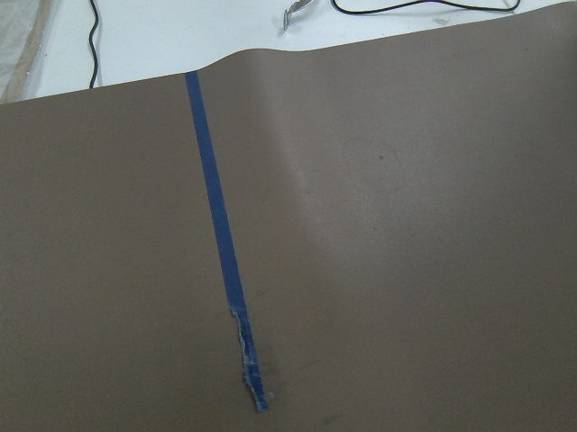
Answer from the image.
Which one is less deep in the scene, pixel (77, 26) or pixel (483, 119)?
Pixel (483, 119)
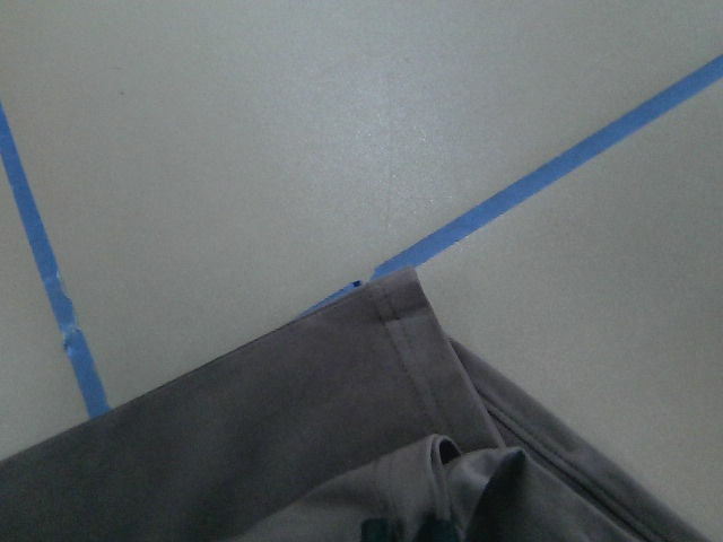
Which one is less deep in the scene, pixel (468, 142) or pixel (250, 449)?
Pixel (250, 449)
